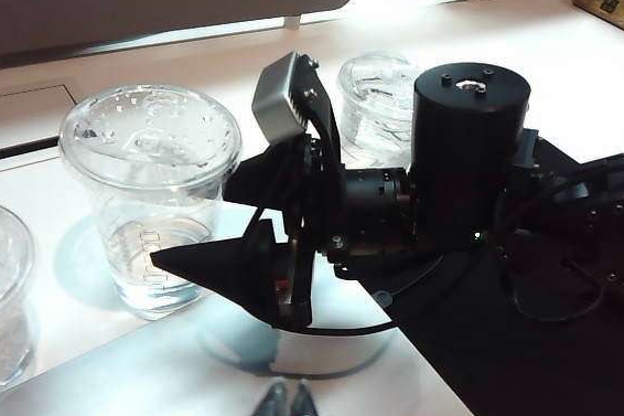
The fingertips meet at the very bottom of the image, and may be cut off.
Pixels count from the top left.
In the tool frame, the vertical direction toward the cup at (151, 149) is down.
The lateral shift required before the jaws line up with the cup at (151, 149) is 9.7 cm left.
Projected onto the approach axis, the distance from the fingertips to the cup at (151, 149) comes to 19.3 cm.
